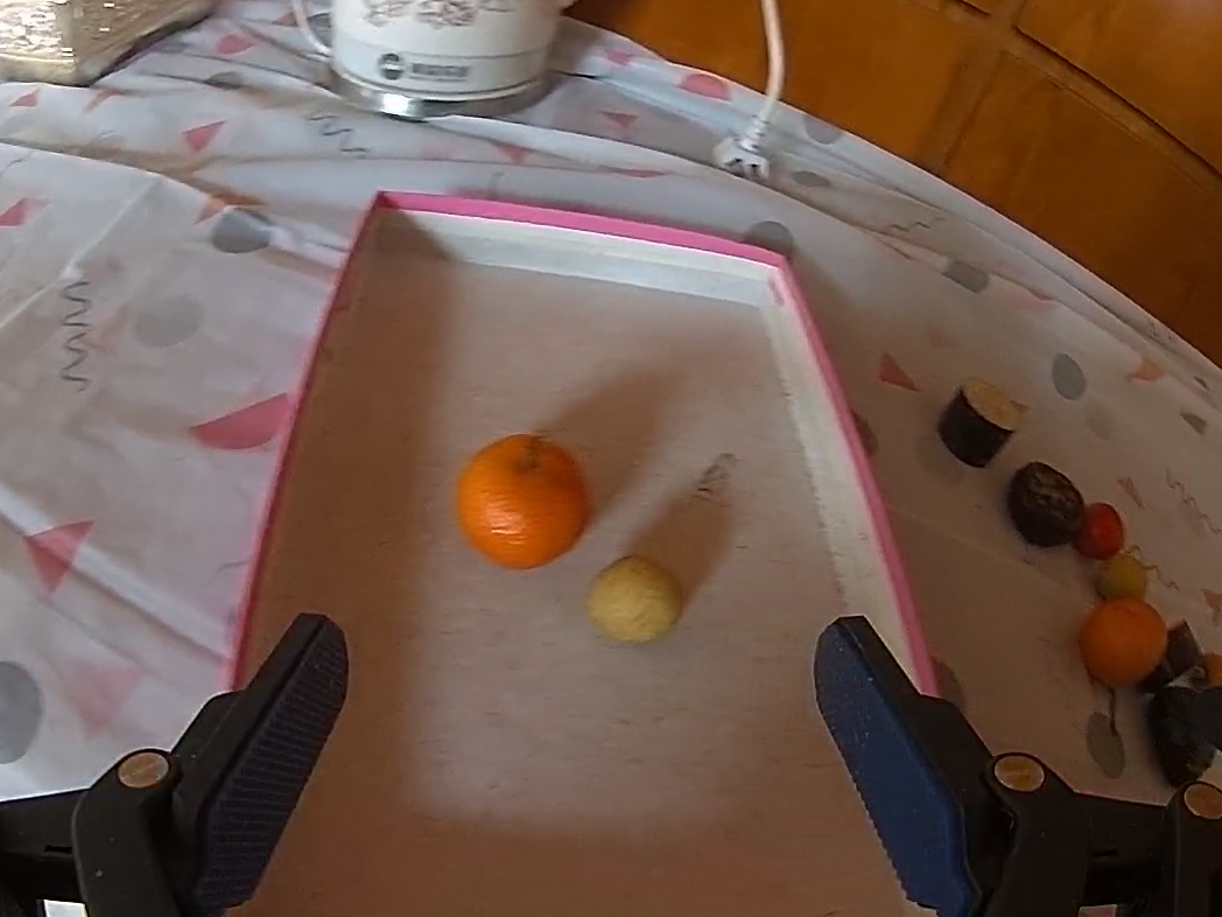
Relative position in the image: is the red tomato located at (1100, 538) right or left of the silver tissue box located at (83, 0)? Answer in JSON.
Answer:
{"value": "right"}
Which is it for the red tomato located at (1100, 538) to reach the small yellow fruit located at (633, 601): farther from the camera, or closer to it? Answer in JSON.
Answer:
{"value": "closer"}
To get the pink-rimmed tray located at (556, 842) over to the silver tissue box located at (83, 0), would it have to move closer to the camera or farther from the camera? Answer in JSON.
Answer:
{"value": "farther"}
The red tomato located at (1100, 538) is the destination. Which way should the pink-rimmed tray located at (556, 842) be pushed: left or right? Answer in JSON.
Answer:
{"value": "right"}
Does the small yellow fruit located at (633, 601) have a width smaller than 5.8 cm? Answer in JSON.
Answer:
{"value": true}
